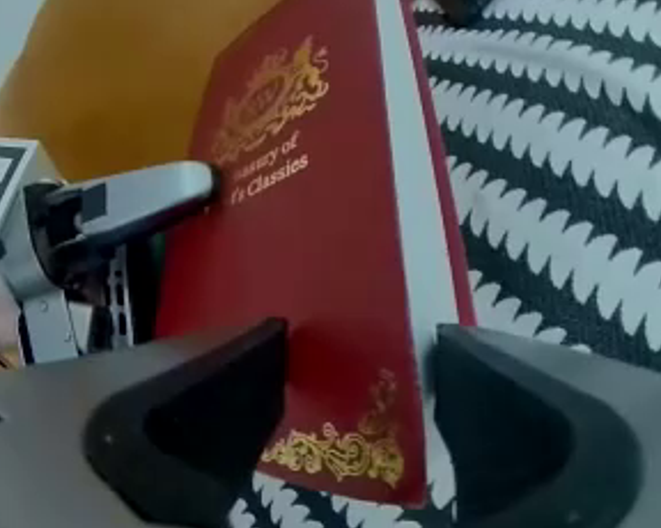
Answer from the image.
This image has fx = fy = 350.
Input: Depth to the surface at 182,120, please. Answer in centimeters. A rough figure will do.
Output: 33 cm
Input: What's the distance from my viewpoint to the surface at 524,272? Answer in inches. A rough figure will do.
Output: 8 in
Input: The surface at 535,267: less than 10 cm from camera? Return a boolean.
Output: false
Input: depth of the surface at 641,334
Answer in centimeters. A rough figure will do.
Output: 16 cm
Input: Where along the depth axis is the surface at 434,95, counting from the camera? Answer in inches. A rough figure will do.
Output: 11 in
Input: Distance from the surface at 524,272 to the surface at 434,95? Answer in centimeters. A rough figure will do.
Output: 19 cm
